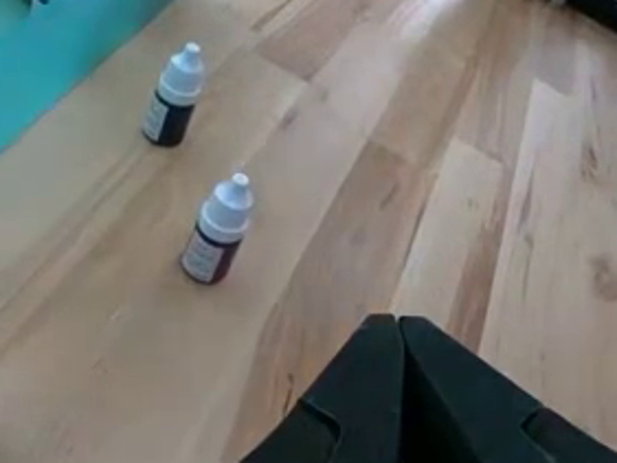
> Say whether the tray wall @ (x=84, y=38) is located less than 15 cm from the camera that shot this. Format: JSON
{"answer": false}
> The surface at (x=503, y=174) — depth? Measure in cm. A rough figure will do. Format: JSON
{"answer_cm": 43}
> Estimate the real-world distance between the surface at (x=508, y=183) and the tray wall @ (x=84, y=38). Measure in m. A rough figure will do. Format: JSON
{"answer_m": 0.25}
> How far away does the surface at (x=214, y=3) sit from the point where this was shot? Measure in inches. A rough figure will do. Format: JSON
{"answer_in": 17}
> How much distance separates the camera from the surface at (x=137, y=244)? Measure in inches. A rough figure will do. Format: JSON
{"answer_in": 11}
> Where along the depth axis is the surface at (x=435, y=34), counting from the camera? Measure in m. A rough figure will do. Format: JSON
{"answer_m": 0.53}
